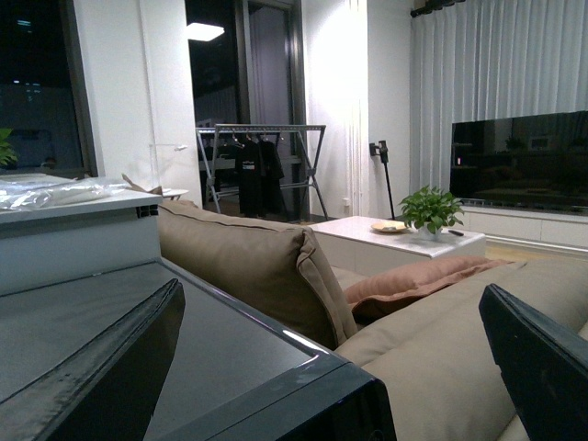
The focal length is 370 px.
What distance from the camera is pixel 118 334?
0.247 ft

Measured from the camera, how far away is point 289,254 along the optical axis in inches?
26.53

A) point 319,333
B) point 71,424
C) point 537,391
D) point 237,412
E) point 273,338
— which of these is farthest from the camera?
point 319,333

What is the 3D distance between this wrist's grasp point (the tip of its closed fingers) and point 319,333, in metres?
0.607

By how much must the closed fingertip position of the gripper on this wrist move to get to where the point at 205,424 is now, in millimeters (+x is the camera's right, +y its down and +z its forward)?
(-69, 114, 140)

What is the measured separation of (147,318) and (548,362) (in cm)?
8.6

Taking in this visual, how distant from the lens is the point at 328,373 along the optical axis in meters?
0.276

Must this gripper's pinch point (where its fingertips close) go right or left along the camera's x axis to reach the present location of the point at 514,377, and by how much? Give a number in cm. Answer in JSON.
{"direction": "right", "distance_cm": 4.2}

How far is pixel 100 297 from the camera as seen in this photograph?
521mm

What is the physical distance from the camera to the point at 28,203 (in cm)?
56.3

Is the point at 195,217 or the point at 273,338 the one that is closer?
the point at 273,338

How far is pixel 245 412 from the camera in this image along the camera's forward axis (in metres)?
0.246

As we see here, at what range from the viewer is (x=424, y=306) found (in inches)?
28.53

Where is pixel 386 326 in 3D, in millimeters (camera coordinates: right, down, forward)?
(161, 174, 634)

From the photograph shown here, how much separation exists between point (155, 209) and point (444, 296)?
619mm

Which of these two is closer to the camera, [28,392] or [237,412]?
[28,392]

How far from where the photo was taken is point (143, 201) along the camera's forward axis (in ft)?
2.252

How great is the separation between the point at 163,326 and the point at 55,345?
38.4 centimetres

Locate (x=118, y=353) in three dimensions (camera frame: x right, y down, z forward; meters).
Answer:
(-0.034, 0.025, 0.071)

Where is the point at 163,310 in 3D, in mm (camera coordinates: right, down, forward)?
(-31, 20, 86)

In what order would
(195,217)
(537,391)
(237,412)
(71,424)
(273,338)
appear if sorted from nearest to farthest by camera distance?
(71,424) < (537,391) < (237,412) < (273,338) < (195,217)

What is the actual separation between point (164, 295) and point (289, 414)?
0.185 metres

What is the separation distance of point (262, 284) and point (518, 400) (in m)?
0.630

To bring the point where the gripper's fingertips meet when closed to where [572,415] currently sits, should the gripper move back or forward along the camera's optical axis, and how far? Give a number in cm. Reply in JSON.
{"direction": "back", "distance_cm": 3.1}

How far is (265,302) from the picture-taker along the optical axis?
70.5cm

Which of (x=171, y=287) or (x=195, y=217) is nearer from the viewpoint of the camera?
(x=171, y=287)

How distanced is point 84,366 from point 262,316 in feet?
1.131
